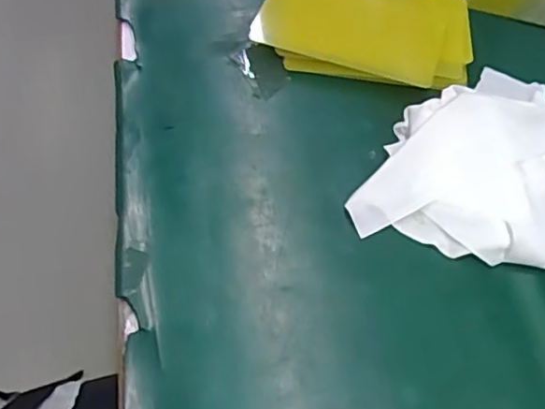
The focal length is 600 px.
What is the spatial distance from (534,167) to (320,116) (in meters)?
0.15

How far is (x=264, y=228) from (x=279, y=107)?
0.316 feet

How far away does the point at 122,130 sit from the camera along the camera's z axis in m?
0.41

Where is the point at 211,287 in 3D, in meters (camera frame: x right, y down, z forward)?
(-0.035, 0.047, 0.361)

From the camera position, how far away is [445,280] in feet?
1.21

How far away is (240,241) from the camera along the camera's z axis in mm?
377

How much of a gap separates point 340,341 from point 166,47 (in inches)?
9.64

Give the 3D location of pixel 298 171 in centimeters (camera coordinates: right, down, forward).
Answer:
(1.8, -2.3, 40.0)

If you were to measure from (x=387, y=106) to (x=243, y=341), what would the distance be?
0.617 ft

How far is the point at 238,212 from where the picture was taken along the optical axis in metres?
0.39

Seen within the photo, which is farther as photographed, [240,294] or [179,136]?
[179,136]

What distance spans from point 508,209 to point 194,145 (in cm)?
20.5

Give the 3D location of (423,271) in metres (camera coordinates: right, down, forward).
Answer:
(0.091, 0.040, 0.370)

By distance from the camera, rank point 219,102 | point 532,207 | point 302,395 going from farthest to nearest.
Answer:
point 219,102
point 532,207
point 302,395

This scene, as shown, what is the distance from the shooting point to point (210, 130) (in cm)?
41.2

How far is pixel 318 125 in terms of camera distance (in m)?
0.42

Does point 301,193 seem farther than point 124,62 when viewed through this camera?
No

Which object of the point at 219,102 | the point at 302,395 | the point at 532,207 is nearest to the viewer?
the point at 302,395

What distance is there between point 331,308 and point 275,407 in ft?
0.20

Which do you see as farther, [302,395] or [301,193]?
[301,193]

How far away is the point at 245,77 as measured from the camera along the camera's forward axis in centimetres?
43.6

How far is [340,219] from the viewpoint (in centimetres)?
38.5

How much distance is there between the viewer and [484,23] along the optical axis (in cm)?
46.5
